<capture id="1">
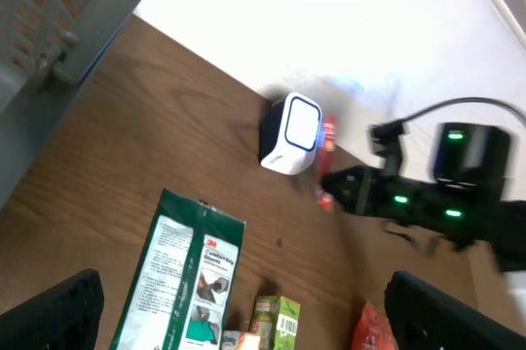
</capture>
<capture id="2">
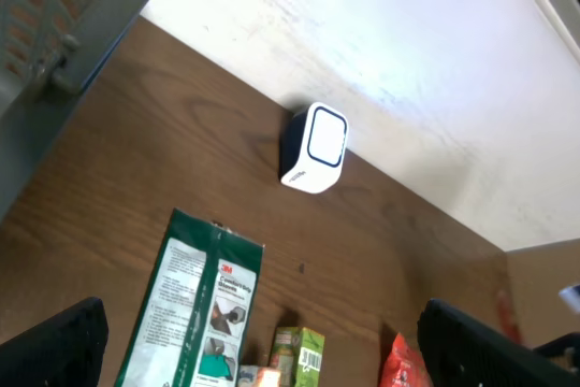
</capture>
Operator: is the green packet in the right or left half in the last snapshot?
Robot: Left
